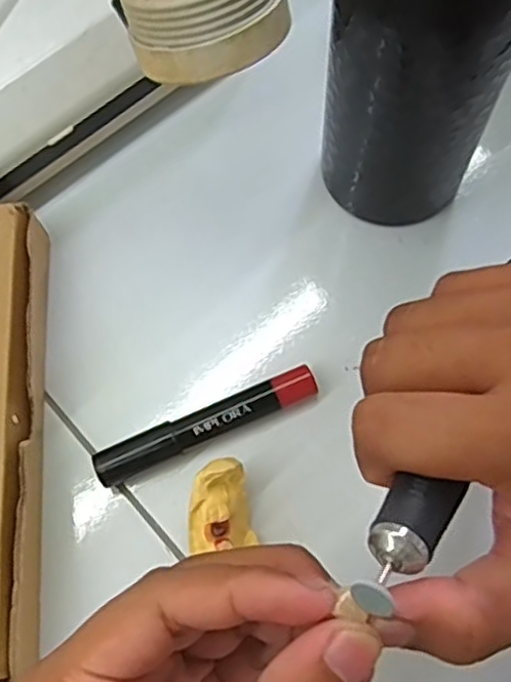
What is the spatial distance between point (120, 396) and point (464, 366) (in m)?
0.196

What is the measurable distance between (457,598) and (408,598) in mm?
12

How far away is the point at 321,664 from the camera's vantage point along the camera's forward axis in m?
0.173

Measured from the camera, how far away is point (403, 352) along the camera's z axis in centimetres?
21.1

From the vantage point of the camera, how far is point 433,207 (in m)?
0.345

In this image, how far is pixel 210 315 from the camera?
0.359 metres

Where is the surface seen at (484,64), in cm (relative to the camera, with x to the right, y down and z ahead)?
(8.2, -10.0, 25.7)

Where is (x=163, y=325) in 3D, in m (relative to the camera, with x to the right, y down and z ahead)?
(-0.048, -0.008, 0.360)

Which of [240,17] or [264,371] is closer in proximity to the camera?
[240,17]

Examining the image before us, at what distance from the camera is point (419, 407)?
19.4cm

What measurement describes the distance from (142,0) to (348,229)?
0.518ft

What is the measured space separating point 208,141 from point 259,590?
25.0 cm

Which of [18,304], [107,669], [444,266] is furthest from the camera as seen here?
[444,266]

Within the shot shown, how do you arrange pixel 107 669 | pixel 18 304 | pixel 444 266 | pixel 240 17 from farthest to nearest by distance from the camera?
pixel 444 266 > pixel 18 304 > pixel 240 17 > pixel 107 669

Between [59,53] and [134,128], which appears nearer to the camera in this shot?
[59,53]

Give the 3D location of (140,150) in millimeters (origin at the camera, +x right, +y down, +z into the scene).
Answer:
(-62, -101, 366)

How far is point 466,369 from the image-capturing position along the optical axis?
0.653ft

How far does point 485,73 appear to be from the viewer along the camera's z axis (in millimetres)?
260

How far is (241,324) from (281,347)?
0.029m

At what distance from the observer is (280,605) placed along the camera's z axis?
0.588 feet

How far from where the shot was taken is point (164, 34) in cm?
25.1

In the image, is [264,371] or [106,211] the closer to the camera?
[264,371]
